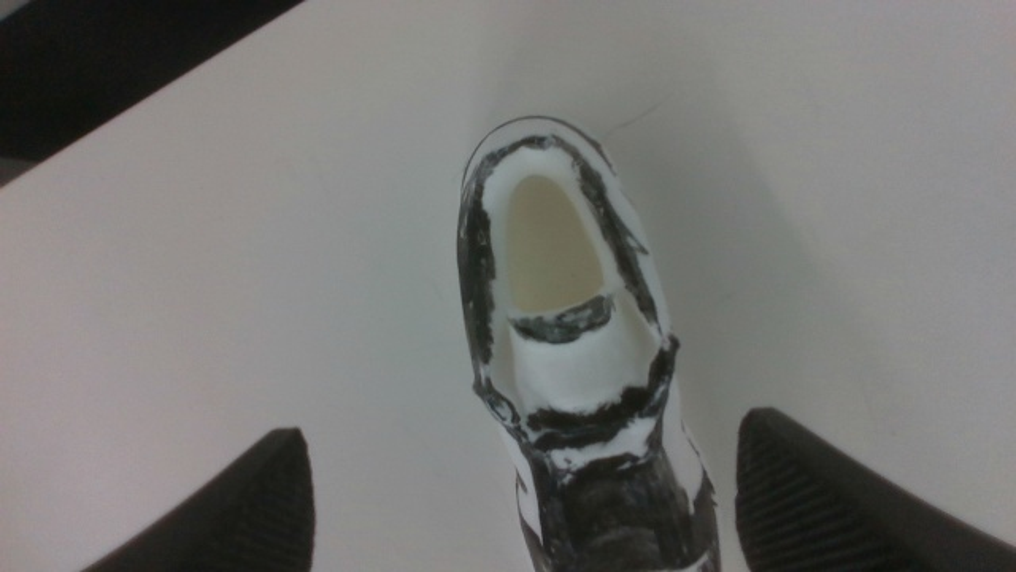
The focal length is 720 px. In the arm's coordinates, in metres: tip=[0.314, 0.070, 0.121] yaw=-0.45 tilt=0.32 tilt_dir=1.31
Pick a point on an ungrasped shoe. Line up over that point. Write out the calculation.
Ungrasped shoe: pixel (575, 332)
Spot straight below the gripper: (542, 409)
Offset right in the image ≈ 0.007 m
Offset up in the image ≈ 0.017 m
Image right, in the arm's axes = (cos(yaw), sin(yaw)) = (cos(-0.45), sin(-0.45)) = (0.900, -0.435)
Image up, in the arm's axes = (-sin(yaw), cos(yaw)) = (0.435, 0.900)
Move = offset right · image right + offset up · image up = 0.007 · (0.900, -0.435) + 0.017 · (0.435, 0.900) = (0.014, 0.012) m
Target = tip + move = (0.314, 0.070) + (0.014, 0.012) = (0.328, 0.082) m
Distance to move = √(0.014² + 0.012²) = 0.018 m
Lined up before the move (within 0.02 m)? 0.018 < 0.02, so yes
